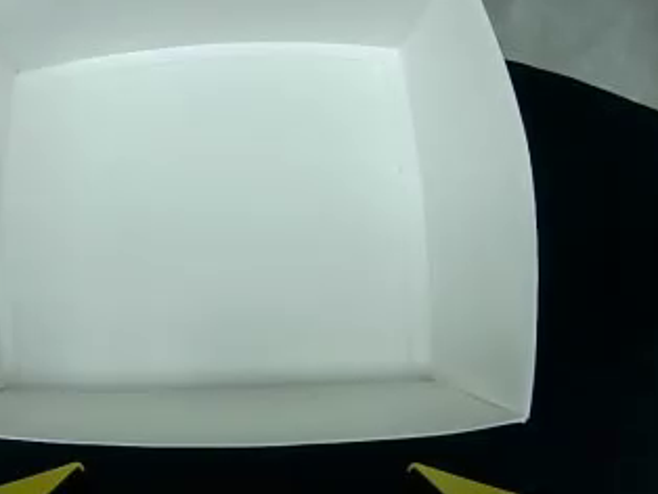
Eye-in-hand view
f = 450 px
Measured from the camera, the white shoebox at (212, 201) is 342 mm away.
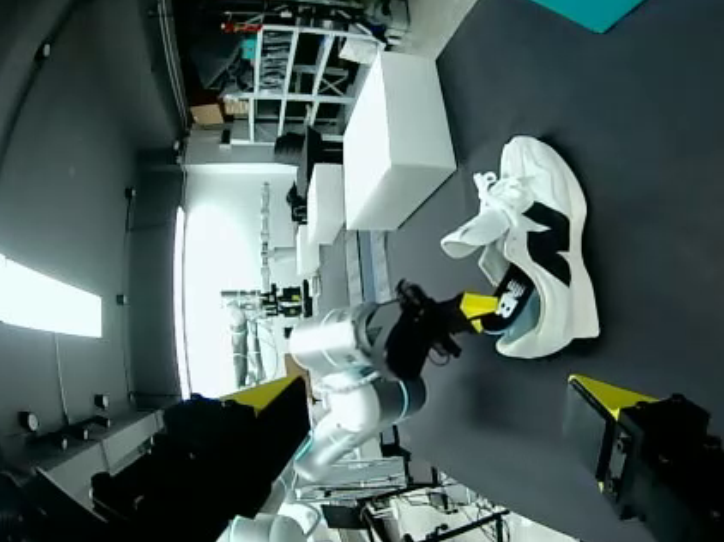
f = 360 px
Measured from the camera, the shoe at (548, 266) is 355 mm away.
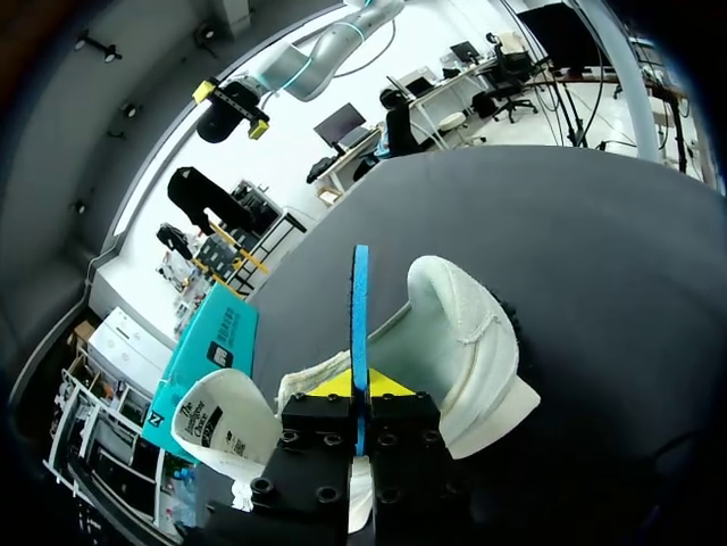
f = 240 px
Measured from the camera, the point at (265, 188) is 2699 mm away.
